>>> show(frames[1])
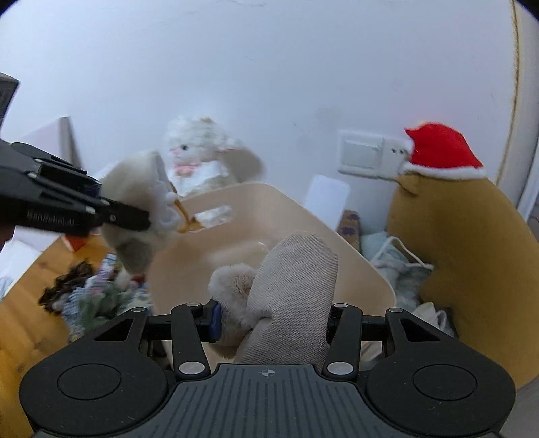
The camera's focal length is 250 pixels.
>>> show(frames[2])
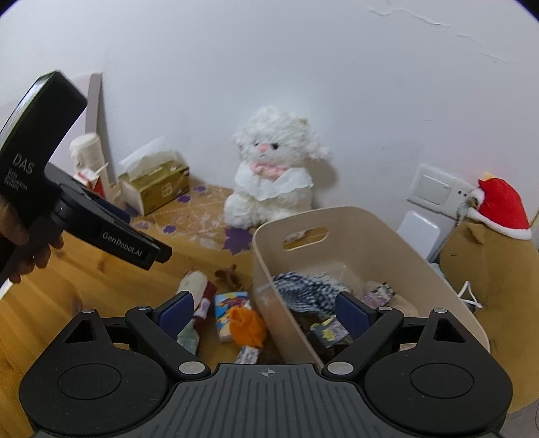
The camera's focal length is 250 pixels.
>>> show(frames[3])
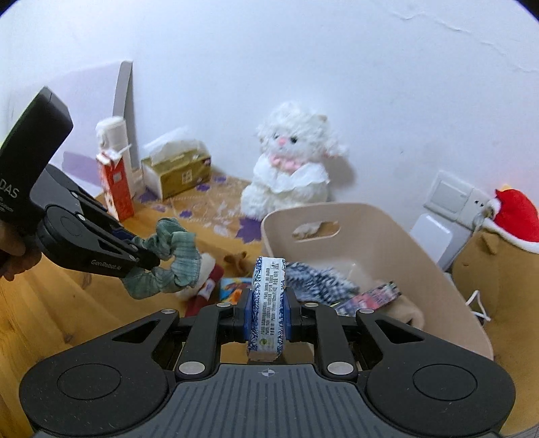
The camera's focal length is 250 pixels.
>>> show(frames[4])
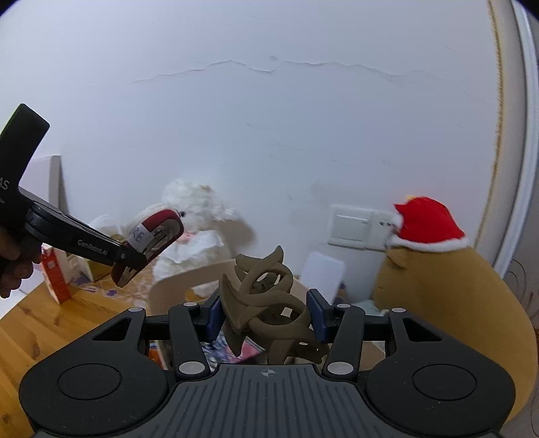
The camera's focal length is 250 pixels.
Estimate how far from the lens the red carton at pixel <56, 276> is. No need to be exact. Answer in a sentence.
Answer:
The camera sees the red carton at pixel <56, 276> at a depth of 38 cm.
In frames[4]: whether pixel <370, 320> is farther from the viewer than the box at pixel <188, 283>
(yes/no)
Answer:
no
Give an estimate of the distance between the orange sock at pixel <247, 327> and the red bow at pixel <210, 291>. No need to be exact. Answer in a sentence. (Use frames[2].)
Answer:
The segment joining the orange sock at pixel <247, 327> and the red bow at pixel <210, 291> has a length of 7 cm.
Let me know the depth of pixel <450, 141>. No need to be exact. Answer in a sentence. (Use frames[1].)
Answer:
As far as I can tell, pixel <450, 141> is 32 cm from the camera.
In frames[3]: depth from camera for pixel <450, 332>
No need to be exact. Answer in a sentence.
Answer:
The camera is separated from pixel <450, 332> by 24 cm.
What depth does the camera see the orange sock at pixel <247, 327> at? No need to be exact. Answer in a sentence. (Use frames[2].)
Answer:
The depth of the orange sock at pixel <247, 327> is 28 cm.
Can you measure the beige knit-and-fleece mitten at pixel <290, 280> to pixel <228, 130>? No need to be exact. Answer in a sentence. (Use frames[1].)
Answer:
In the real scene, the beige knit-and-fleece mitten at pixel <290, 280> and pixel <228, 130> are separated by 47 cm, point to point.
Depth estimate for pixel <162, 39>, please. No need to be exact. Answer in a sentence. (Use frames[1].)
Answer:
Pixel <162, 39> is at a depth of 38 cm.
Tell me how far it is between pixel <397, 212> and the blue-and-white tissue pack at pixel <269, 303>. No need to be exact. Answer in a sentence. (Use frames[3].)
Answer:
Pixel <397, 212> and the blue-and-white tissue pack at pixel <269, 303> sit about 48 cm from each other.
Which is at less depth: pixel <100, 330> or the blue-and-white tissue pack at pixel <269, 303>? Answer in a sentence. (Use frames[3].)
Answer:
When pixel <100, 330> and the blue-and-white tissue pack at pixel <269, 303> are compared by distance to the camera, the closer is the blue-and-white tissue pack at pixel <269, 303>.
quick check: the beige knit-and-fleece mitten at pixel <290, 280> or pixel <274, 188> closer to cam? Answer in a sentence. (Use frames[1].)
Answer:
Of the beige knit-and-fleece mitten at pixel <290, 280> and pixel <274, 188>, nearest the camera position is the beige knit-and-fleece mitten at pixel <290, 280>.
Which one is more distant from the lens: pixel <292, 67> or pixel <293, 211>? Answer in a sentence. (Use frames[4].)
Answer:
Between pixel <293, 211> and pixel <292, 67>, the one that lies farther from the camera is pixel <293, 211>.
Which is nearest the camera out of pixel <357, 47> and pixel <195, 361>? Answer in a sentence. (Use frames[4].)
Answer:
Measured from the camera, the closer of pixel <357, 47> and pixel <195, 361> is pixel <195, 361>.
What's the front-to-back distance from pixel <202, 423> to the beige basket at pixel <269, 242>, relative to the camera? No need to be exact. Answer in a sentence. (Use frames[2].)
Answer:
From the viewpoint, the beige basket at pixel <269, 242> is farther than pixel <202, 423> by approximately 28 cm.
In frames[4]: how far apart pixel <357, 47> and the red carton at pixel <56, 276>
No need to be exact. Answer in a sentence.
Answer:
From pixel <357, 47> to the red carton at pixel <56, 276> it is 75 cm.
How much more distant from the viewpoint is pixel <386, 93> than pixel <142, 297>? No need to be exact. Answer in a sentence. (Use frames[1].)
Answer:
Depth-wise, pixel <386, 93> exceeds pixel <142, 297> by 9 cm.
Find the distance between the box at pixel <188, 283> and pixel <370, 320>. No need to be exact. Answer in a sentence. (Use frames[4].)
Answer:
The real-world distance between the box at pixel <188, 283> and pixel <370, 320> is approximately 32 cm.
